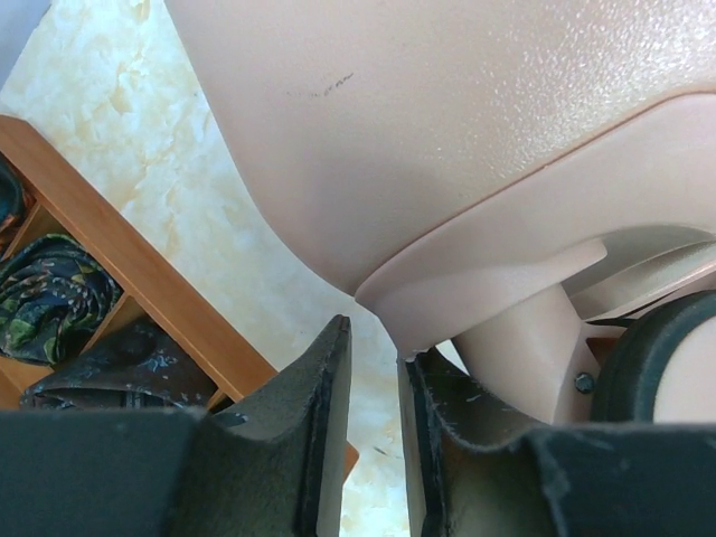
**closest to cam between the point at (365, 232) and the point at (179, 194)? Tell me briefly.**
The point at (365, 232), I think.

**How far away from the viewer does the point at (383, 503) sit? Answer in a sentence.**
The depth is 315 millimetres.

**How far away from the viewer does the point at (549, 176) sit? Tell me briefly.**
82 millimetres from the camera.

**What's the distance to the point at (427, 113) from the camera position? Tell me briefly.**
84 millimetres.

